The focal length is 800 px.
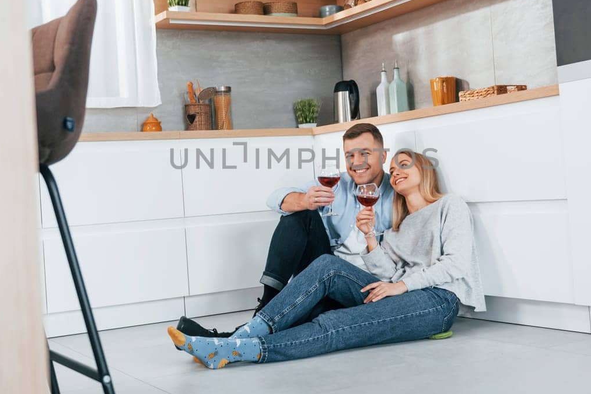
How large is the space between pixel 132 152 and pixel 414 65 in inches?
62.4

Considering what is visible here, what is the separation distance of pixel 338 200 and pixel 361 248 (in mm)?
263

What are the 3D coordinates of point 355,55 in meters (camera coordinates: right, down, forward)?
(0.36, -0.85, 4.73)

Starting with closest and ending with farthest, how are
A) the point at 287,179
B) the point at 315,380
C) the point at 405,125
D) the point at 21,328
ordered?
1. the point at 21,328
2. the point at 315,380
3. the point at 405,125
4. the point at 287,179

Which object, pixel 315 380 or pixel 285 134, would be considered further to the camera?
pixel 285 134

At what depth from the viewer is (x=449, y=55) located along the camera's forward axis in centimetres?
398

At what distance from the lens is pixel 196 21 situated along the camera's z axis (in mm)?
4154

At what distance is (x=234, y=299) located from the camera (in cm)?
389

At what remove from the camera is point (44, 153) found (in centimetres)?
123

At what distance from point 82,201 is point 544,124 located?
195cm

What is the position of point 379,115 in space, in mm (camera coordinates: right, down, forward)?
(462, -450, 4362)

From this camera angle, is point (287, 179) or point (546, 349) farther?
point (287, 179)

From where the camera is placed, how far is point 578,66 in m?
2.63

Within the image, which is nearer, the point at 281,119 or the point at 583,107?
the point at 583,107

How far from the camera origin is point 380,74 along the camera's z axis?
4.50m

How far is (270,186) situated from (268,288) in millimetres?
818

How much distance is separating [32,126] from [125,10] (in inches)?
137

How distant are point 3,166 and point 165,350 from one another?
232 cm

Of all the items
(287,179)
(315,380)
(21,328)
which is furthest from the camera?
(287,179)

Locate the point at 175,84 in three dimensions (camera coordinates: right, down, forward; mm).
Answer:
(-654, -618, 4343)

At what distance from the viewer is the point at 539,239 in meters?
2.85

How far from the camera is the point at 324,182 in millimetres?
2934

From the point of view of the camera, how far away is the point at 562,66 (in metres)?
2.69
